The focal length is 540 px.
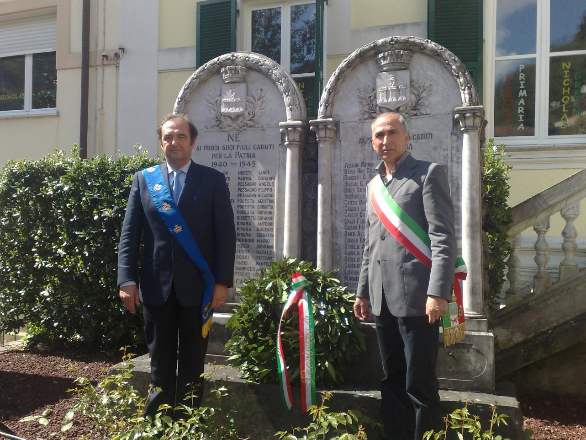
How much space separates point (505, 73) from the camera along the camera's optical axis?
24.4 ft

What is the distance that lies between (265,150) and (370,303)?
168 cm

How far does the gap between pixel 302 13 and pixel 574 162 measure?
14.9 feet

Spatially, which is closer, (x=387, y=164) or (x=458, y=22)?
(x=387, y=164)

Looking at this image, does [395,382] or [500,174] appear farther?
[500,174]

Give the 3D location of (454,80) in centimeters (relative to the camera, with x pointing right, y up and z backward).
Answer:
(115, 99, -383)

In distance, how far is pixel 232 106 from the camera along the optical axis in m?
4.41

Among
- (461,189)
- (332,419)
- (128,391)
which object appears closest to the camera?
(332,419)

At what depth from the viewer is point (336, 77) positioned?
412 centimetres

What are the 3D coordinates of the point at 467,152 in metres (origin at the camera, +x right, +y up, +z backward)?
(1.20, 0.47, -3.73)

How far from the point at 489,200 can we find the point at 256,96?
7.24 ft

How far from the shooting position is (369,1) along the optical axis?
7.86m

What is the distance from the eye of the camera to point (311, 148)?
170 inches

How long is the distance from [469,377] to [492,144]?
258 cm

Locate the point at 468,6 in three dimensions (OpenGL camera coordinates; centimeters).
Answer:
(233, 284, -717)

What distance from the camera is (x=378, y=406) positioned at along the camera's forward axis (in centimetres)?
333

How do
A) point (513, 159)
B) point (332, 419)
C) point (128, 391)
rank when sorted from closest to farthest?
point (332, 419), point (128, 391), point (513, 159)

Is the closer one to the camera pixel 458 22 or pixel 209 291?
pixel 209 291

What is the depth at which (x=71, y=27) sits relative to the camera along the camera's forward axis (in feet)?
31.3

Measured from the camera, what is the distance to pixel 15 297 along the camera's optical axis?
5926mm

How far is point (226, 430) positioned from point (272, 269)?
4.15ft

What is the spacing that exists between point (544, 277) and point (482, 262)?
1156 millimetres

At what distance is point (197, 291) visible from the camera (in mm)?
3065
